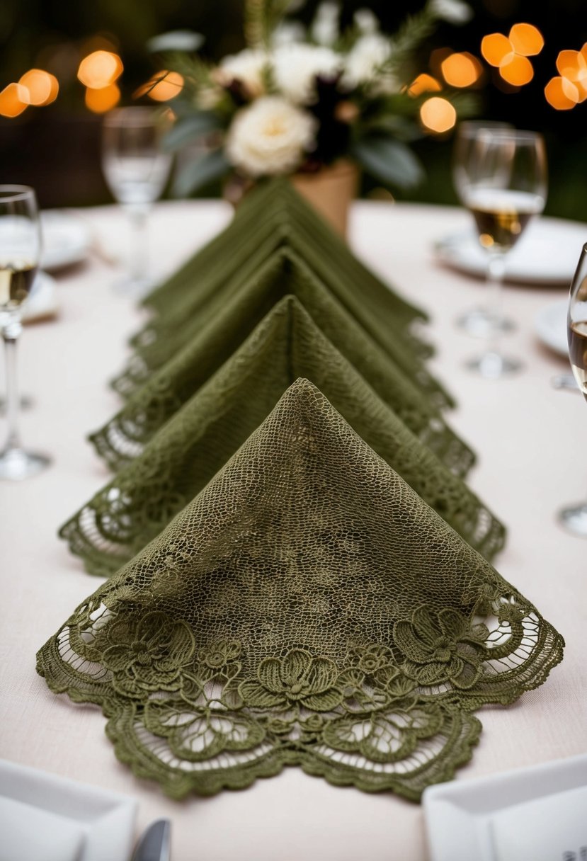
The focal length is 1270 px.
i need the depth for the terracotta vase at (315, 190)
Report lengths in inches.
46.2

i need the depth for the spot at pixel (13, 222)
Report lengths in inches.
33.7

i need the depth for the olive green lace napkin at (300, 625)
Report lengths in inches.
27.3

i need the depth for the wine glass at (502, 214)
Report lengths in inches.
39.7

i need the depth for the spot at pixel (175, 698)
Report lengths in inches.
26.4

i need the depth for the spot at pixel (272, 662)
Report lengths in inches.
26.9

